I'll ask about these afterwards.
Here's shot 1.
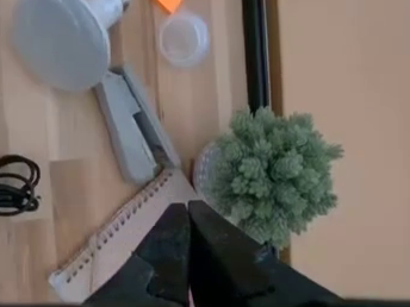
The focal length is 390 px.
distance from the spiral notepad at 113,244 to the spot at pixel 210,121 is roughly 19.0 centimetres
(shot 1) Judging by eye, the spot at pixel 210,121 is 48.2 centimetres from the camera.
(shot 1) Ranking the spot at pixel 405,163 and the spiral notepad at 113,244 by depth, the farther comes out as the spot at pixel 405,163.
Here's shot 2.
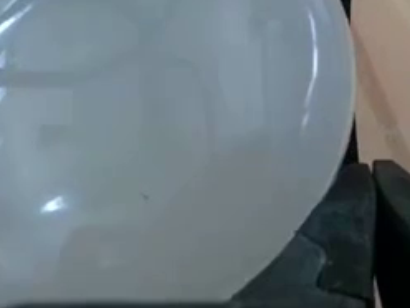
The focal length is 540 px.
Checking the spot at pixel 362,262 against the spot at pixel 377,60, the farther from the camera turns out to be the spot at pixel 377,60.
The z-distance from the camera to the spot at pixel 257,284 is 6.4 centimetres.
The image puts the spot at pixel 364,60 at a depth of 29.7 centimetres.
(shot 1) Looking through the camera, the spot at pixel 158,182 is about 41.3 centimetres away.
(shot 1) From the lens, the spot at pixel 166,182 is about 42.0 centimetres away.
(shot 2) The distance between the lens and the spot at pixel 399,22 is 30.4 centimetres.
